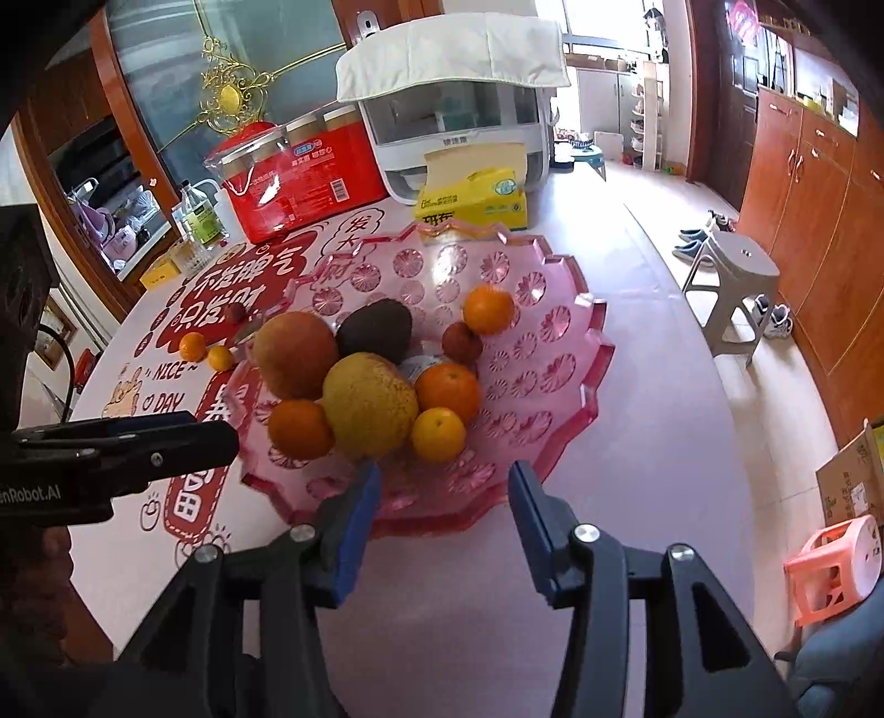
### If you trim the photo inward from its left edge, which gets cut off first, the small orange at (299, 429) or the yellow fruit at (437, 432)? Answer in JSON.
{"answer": "the small orange"}

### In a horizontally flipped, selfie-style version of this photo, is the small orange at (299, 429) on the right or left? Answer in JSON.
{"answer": "right"}

